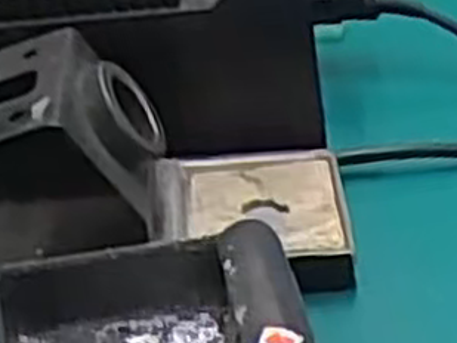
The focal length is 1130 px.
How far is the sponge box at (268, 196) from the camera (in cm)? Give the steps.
Edges: (162, 213), (345, 202)
Real size ≈ 6.8 cm
Size in the image = sqrt((345 - 162)^2 + (213 - 202)^2) = 183 px
Depth = focal length * real size / size in the image = 1130 * 6.8 / 183 = 42.0 cm
